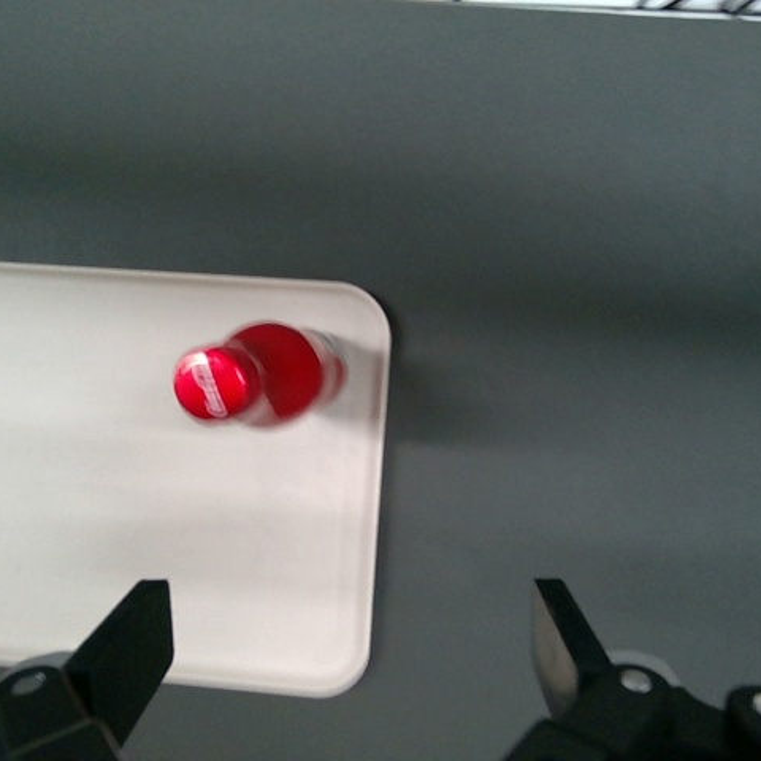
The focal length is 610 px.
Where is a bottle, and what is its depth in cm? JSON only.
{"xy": [214, 392], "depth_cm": 23.6}
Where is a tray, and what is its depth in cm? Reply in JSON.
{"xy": [43, 476], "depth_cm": 40.9}
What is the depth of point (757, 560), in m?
0.40
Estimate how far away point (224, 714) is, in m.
0.41
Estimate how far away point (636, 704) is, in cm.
8.9
